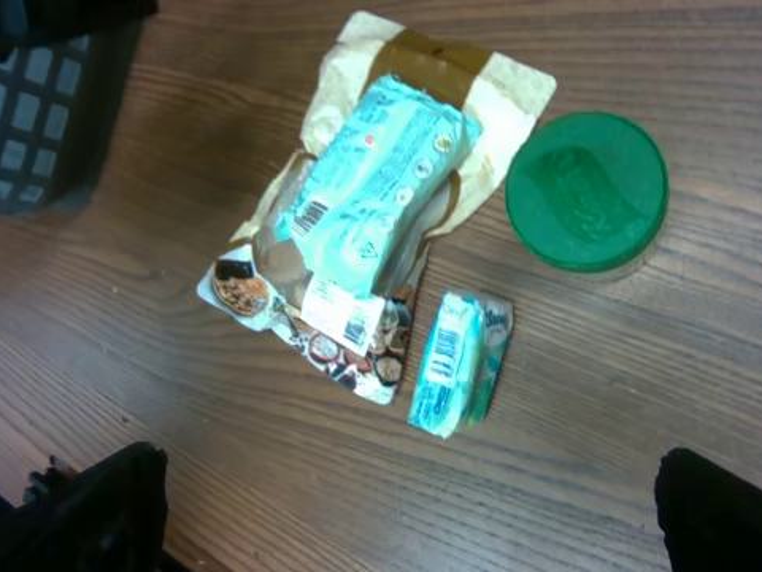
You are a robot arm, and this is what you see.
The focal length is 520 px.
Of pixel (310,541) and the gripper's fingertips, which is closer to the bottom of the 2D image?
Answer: pixel (310,541)
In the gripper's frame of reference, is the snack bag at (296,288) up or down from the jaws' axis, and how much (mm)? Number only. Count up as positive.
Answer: -65
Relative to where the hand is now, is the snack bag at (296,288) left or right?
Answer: left
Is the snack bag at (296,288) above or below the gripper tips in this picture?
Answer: above
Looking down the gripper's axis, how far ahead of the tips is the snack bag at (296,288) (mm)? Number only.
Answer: 218
